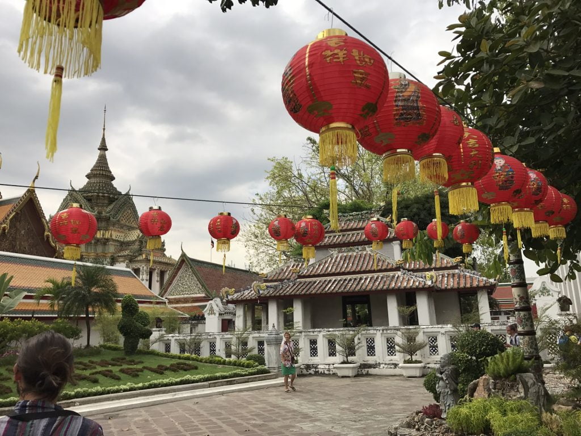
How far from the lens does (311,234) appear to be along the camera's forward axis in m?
10.4

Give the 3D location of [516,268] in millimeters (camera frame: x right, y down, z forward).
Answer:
(3932, 883, 7176)

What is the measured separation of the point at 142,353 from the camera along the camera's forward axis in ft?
55.8

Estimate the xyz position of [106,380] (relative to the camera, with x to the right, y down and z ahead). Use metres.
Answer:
(-5.40, 4.77, 12.14)

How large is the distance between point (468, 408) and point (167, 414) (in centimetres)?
605

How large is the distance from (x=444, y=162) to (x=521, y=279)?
3.89 metres

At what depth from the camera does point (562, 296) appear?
55.6 ft

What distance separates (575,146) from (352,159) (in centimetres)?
477

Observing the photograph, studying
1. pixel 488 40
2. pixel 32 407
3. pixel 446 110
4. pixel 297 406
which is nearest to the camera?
pixel 32 407

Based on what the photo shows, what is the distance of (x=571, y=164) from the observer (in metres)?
6.46

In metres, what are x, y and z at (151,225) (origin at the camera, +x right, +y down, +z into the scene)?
(-3.13, 0.16, 9.30)

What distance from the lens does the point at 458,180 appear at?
477 cm

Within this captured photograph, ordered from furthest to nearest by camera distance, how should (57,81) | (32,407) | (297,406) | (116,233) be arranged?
(116,233), (297,406), (57,81), (32,407)

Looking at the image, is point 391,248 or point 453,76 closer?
point 453,76

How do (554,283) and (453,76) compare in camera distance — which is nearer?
(453,76)

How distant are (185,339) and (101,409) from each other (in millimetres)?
8398

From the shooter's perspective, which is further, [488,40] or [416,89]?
[488,40]

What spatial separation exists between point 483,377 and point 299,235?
525 centimetres

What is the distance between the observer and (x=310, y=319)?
1841 centimetres

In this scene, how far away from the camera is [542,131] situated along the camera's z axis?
590 centimetres

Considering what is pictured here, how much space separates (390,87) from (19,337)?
46.7 feet

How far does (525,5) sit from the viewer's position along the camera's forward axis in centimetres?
544

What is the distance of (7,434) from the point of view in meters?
1.65
